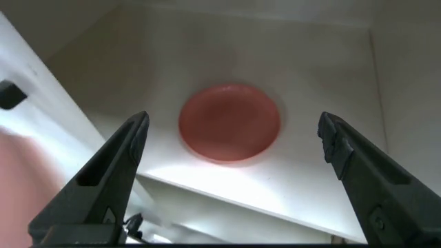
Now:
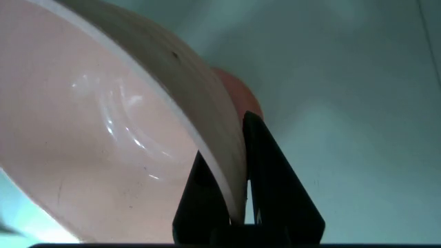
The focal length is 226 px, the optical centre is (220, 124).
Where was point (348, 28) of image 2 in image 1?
[330, 68]
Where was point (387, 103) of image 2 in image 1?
[348, 108]
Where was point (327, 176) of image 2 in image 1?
[315, 141]
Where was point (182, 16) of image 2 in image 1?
[230, 52]
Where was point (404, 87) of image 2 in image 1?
[357, 100]
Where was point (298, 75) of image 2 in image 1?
[301, 91]
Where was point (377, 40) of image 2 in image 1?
[345, 76]
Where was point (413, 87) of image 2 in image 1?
[362, 101]
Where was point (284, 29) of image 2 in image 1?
[294, 66]
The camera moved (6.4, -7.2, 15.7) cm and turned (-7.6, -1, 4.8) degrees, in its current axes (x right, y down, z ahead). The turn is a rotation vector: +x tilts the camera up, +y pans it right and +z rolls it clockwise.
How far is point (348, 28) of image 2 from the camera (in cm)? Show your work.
Same point in image 1: (330, 68)
Lens distortion: small
Corrected for the turn = (330, 68) rotated by (7.6, 1, -4.8) degrees = (334, 24)
Disparity in x = 334 − 348 = -14 px
Pixels from centre = 334 − 220 = 114 px
Depth = (focal length × move right − pixels from centre × move ahead) ÷ disparity = (226 × 6.4 − 114 × 15.7) ÷ (-14) = (1446.4 − 1789.8) ÷ (-14) = -343.4 ÷ (-14) = 24.5 cm
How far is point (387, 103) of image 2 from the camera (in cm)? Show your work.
Same point in image 1: (348, 108)
Lens distortion: small
Corrected for the turn = (348, 108) rotated by (7.6, 1, -4.8) degrees = (353, 66)
Disparity in y = 66 − 103 = -37 px
Pixels from centre = 66 − 124 = -58 px
Depth = (focal length × move down − pixels from centre × move ahead) ÷ disparity = (226 × (-7.2) − (-58) × 15.7) ÷ (-37) = (-1627.2 − (-910.6)) ÷ (-37) = -716.6 ÷ (-37) = 19.4 cm
